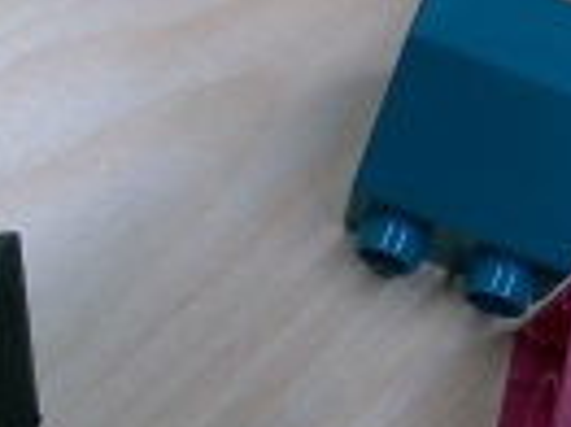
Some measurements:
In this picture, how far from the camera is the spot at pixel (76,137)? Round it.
The camera is 15 centimeters from the spot at pixel (76,137).
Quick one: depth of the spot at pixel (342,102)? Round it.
Somewhere near 15 centimeters.
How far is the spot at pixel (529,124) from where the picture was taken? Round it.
I'd say 12 centimeters.
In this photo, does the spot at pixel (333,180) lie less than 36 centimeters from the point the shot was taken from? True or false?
true
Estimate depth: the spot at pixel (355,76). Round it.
The depth is 15 centimeters.
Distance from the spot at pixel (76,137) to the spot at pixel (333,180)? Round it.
I get 4 centimeters.
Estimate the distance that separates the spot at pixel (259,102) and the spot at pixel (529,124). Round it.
Looks like 5 centimeters.
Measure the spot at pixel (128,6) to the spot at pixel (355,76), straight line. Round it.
4 centimeters
